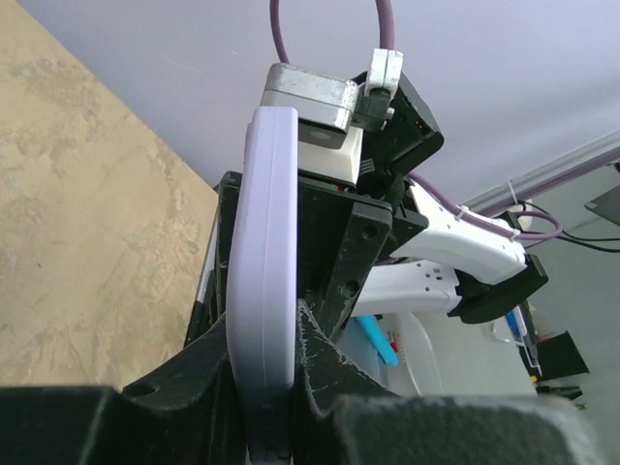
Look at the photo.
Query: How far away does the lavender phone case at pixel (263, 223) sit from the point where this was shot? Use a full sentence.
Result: From the viewpoint of this photo, the lavender phone case at pixel (263, 223) is 0.080 m away.
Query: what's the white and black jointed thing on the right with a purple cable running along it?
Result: It looks like a robot arm.
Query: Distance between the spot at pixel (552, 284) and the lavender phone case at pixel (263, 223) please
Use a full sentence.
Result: A string stretched from the spot at pixel (552, 284) to the lavender phone case at pixel (263, 223) would measure 3.105 m.
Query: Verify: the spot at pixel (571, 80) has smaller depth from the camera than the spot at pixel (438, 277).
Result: No
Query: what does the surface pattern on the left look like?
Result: It's tan with a mottled, stone-like pattern of lighter and darker patches.
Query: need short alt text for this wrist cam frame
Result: A gripper holds a slim lavender object beside a tan surface, with a white and black robot arm behind it.
